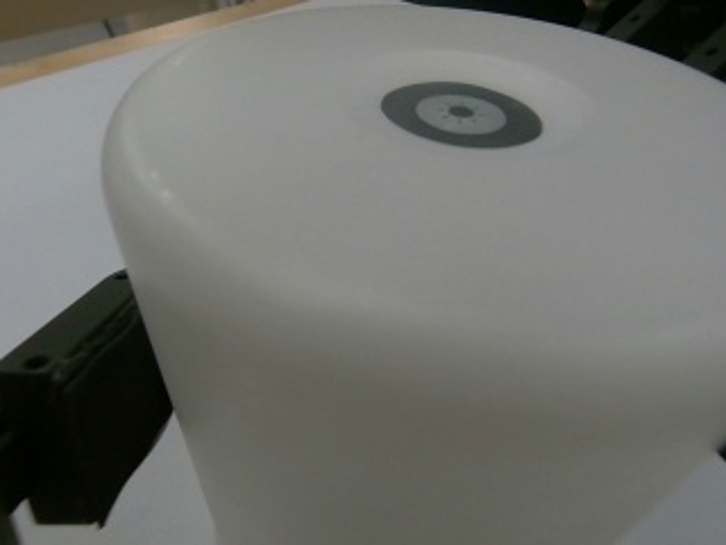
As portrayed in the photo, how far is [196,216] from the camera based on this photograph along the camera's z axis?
0.049 metres

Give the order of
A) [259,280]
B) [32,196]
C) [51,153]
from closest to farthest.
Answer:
[259,280]
[32,196]
[51,153]

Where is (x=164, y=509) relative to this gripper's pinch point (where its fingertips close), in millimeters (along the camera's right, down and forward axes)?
(-66, 66, 28)

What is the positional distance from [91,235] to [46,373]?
18.7cm

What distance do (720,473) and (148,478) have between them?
177 mm

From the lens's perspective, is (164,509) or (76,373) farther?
(164,509)

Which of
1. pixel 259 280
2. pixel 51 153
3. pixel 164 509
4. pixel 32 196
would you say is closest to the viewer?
pixel 259 280

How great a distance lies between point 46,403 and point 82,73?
1.212 feet

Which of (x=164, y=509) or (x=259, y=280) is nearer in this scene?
(x=259, y=280)

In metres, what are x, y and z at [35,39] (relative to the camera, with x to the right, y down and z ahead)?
(-0.959, -0.681, 1.425)

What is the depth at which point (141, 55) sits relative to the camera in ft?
1.249

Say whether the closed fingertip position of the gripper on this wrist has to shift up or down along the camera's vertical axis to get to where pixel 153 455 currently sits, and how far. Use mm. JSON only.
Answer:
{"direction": "down", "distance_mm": 54}

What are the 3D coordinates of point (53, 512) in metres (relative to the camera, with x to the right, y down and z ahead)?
(-0.044, 0.034, 0.069)

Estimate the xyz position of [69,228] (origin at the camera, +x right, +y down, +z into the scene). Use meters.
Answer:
(-0.136, -0.020, 0.226)

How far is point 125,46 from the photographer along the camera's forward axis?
43.8cm

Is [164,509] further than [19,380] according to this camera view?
Yes

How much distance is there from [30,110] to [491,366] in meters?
0.364

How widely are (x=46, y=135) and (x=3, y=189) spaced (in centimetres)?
5.7

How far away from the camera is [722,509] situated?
147mm

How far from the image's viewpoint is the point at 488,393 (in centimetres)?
4.4

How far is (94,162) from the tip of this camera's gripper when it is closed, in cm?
22.9

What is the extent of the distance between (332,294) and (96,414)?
43 mm

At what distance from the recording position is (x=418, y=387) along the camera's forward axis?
0.145 ft

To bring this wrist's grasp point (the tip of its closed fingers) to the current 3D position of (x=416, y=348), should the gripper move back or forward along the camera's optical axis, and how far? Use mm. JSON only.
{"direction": "back", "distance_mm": 68}

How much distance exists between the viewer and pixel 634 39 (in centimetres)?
14.7

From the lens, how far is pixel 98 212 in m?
0.236

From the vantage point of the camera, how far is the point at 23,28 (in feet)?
4.594
